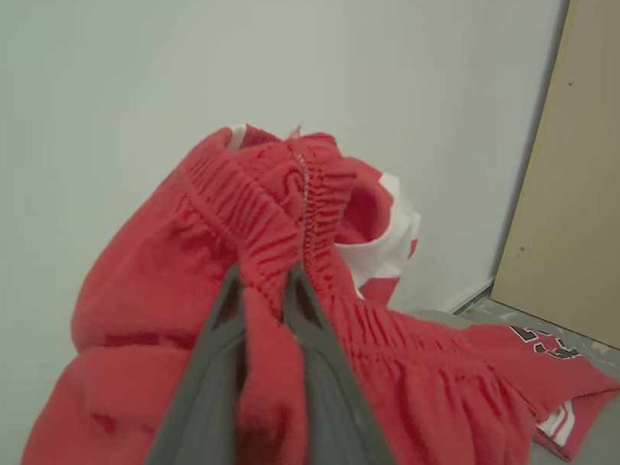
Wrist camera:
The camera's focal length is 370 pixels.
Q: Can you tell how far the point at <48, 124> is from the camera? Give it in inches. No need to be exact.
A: Roughly 12 inches.
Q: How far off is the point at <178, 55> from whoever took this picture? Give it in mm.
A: Roughly 398 millimeters.
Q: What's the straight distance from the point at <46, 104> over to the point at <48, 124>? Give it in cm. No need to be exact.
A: Roughly 2 centimeters.
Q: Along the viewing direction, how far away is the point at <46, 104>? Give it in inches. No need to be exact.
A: Roughly 12 inches.
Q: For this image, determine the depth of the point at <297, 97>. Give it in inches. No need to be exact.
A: Roughly 21 inches.
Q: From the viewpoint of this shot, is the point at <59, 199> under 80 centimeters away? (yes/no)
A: Yes.
